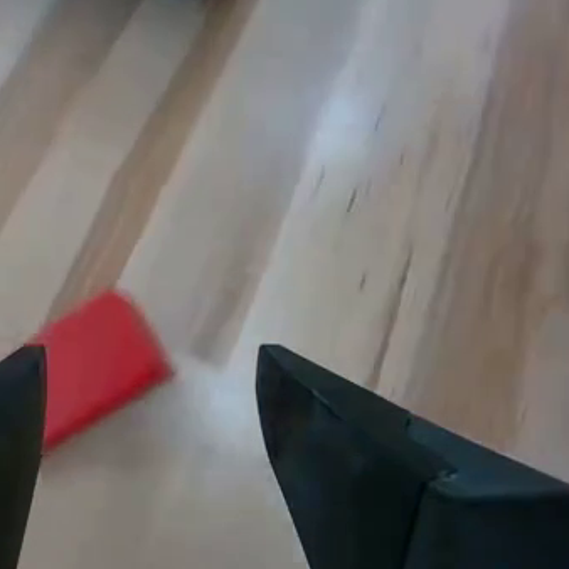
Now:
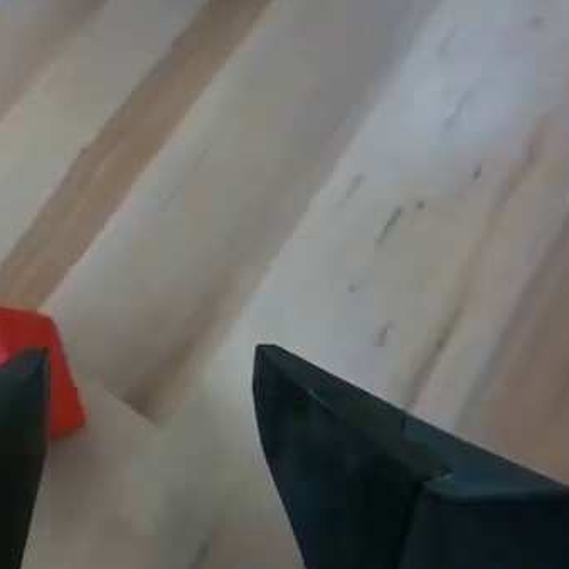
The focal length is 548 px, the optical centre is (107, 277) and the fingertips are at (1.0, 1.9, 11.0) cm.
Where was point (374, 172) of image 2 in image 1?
[333, 165]
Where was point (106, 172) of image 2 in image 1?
[137, 187]
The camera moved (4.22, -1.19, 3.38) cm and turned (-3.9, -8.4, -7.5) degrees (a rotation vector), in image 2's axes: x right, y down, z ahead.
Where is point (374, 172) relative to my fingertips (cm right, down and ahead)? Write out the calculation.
In image 1: (333, 165)
Lens distortion: small
With the camera's turn undone = (333, 165) rotated by (3.9, 8.4, 7.5) degrees = (455, 154)
Shift in x = 455 − 374 = 81 px
Pixels from centre = 455 − 107 = 348 px
Depth = (focal length × move right − pixels from centre × move ahead) / shift = (548 × 4.22 − 348 × 3.38) / 81 = (2312.56 − 1176.24) / 81 = 1136.32 / 81 = 14.0 cm
Right of the camera = (x − centre x) × depth / focal length = (374 − 107) × 14.0 / 548 = 6.8 cm
Down from the camera = (y − centre y) × depth / focal length = (172 − 277) × 14.0 / 548 = -2.7 cm
From the fingertips = (right, down, depth) − fingertips = (6.8, -2.7, 14.0) − (1.0, 1.9, 11.0) = (5.8, -4.6, 3.0) cm
Would the fingertips close on that exact spot? no
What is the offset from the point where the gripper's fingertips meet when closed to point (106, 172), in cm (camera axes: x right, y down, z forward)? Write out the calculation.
In image 1: (137, 187)
Lens distortion: small
With the camera's turn undone = (137, 187) rotated by (3.9, 8.4, 7.5) degrees = (234, 156)
Shift in x = 234 − 106 = 128 px
Pixels from centre = 234 − 107 = 127 px
Depth = (focal length × move right − pixels from centre × move ahead) / shift = (548 × 4.22 − 127 × 3.38) / 128 = (2312.56 − 429.26) / 128 = 1883.3 / 128 = 14.7 cm
Right of the camera = (x − centre x) × depth / focal length = (106 − 107) × 14.7 / 548 = 0.0 cm
Down from the camera = (y − centre y) × depth / focal length = (172 − 277) × 14.7 / 548 = -2.8 cm
From the fingertips = (right, down, depth) − fingertips = (0.0, -2.8, 14.7) − (1.0, 1.9, 11.0) = (-1.0, -4.7, 3.7) cm
Would the fingertips close on that exact spot? no
